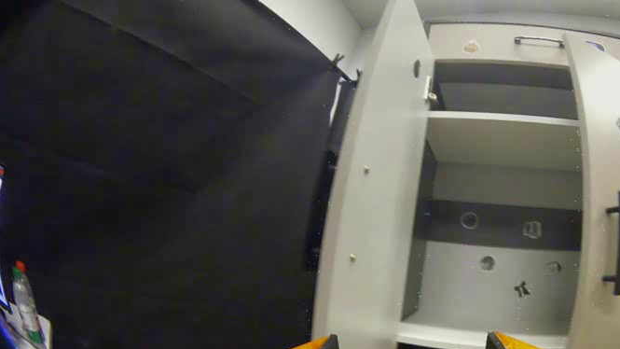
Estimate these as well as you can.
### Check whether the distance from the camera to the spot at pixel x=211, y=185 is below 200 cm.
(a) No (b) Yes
b

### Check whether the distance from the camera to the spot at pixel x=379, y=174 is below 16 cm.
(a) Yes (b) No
b

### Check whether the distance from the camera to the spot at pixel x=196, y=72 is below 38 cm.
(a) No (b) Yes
a

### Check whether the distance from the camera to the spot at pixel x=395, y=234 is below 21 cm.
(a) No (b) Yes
a

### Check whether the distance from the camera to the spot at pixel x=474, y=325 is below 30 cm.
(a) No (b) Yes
a

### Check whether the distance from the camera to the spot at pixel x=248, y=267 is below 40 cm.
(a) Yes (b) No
b

